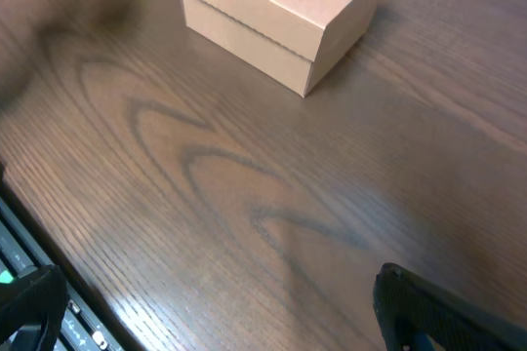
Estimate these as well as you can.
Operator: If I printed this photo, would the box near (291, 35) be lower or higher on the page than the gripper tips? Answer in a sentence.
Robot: The box near (291, 35) is higher in the photo.
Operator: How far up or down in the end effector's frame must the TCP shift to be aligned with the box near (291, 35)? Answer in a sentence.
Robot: Move 6.7 cm up.
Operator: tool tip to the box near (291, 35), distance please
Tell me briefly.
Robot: 27.4 cm from the fingertips.
